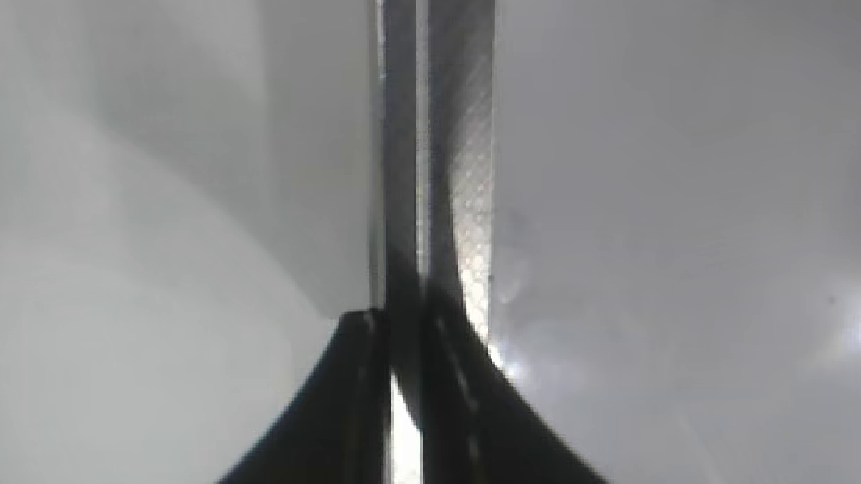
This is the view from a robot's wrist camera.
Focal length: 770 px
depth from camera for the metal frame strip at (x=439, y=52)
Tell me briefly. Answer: About 11.3cm from the camera.
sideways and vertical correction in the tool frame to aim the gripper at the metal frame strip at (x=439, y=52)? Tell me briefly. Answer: You'd move 0.4cm to the right and 5.1cm up.
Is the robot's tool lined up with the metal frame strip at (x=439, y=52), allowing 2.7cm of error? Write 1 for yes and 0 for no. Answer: 0
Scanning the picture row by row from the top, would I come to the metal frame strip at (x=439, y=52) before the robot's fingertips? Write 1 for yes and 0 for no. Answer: 1.
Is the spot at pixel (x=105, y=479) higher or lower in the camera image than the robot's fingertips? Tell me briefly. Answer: In the camera image, the spot at pixel (x=105, y=479) appears lower than the robot's fingertips.
